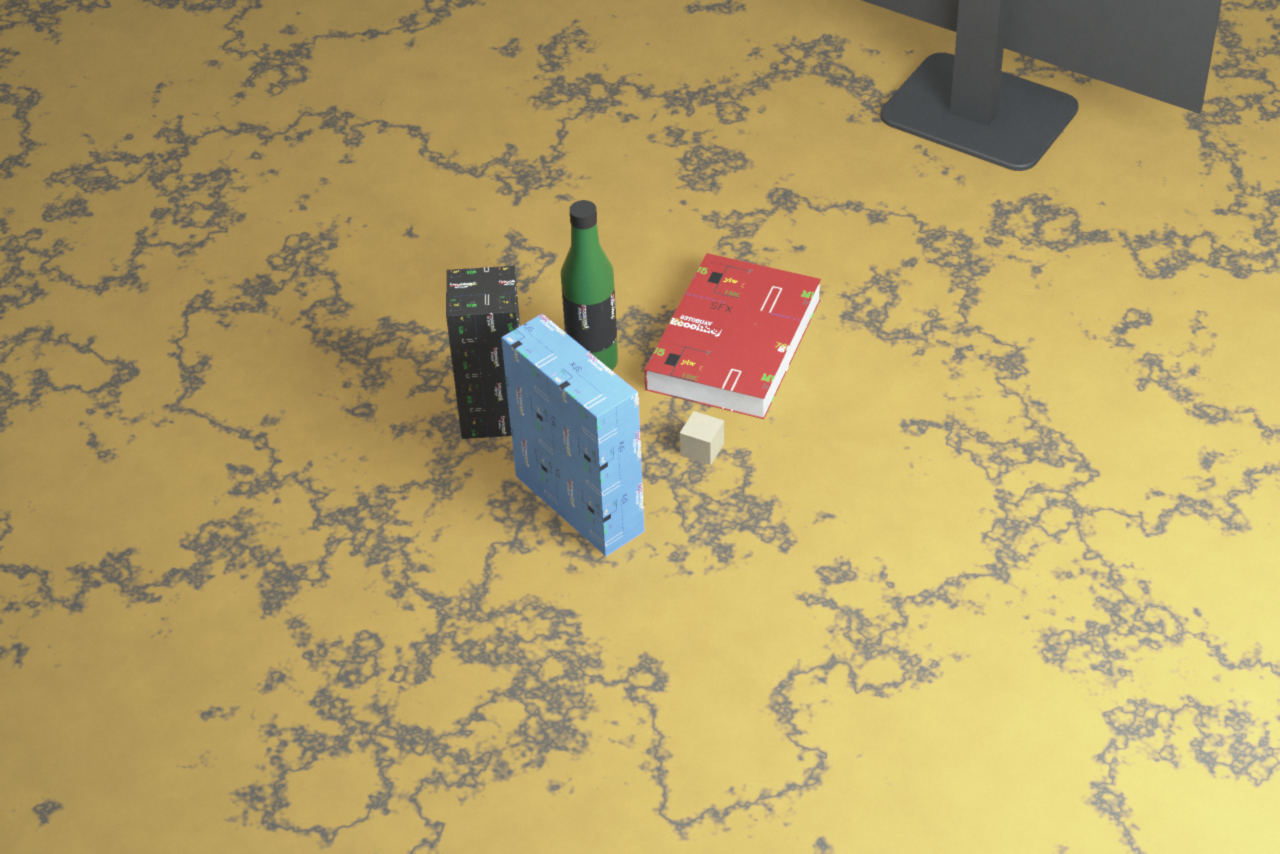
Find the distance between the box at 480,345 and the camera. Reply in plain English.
It's about 2.50 metres away.

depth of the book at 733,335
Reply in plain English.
It's about 2.66 metres away.

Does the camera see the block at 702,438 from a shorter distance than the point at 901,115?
Yes

